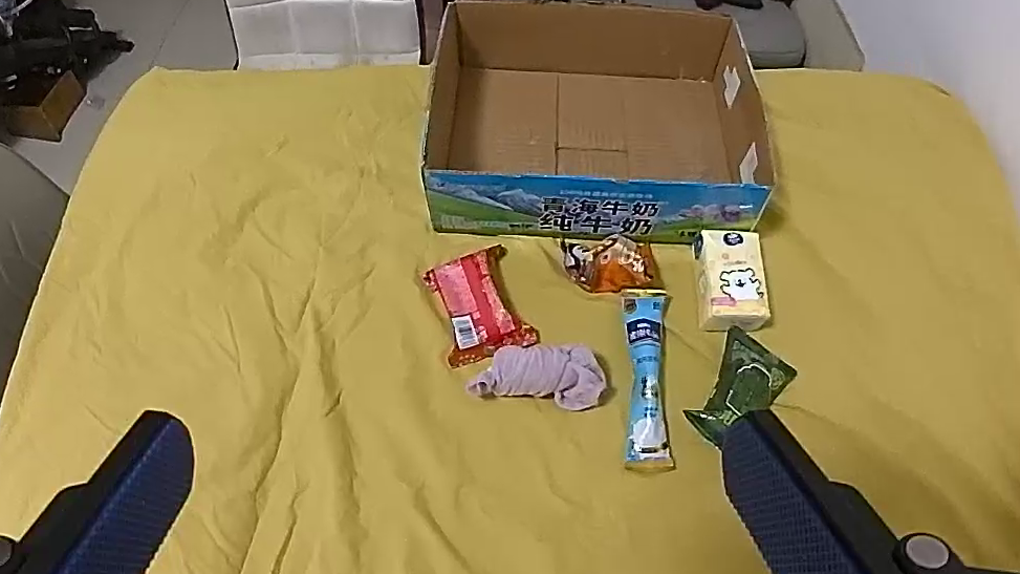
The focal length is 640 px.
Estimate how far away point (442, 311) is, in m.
0.623
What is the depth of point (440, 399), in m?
0.575
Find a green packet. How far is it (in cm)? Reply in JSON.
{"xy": [752, 381], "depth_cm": 54.5}
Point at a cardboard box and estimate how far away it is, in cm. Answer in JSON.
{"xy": [570, 121], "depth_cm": 74.3}
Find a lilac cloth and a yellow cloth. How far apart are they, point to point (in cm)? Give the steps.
Lilac cloth: at (524, 371), depth ≈ 56.9 cm
Yellow cloth: at (378, 523), depth ≈ 51.2 cm
Gap across the image ≈ 18.0 cm
Depth gap = 56.9 - 51.2 = 5.7 cm
Distance = √(gap across the image² + depth gap²) = √(18.0² + 5.7²) = 18.9 cm
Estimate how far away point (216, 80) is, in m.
0.822
